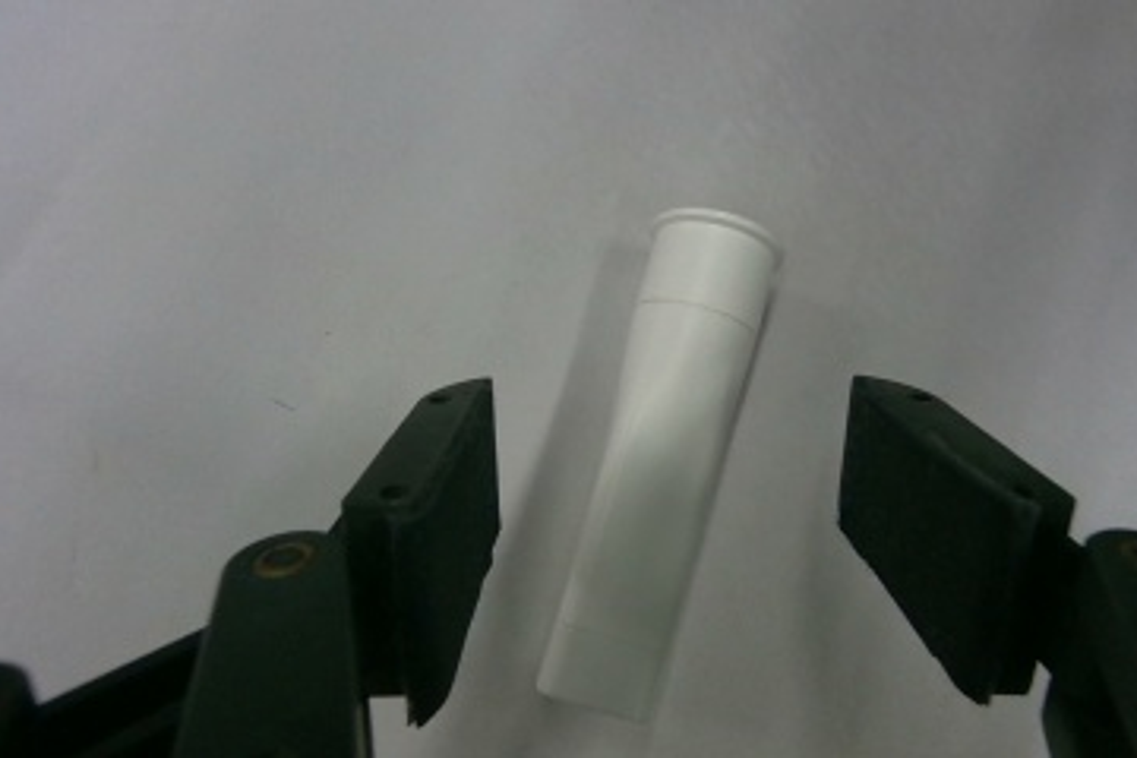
Input: How wide is the white tube at [664, 475], for grasping purposes (mm)?
Output: 21 mm
Input: Okay, and how long is the white tube at [664, 475] (mm)?
Output: 88 mm
Input: i need the depth for the white tube at [664, 475]
I need it in mm.
Output: 118 mm
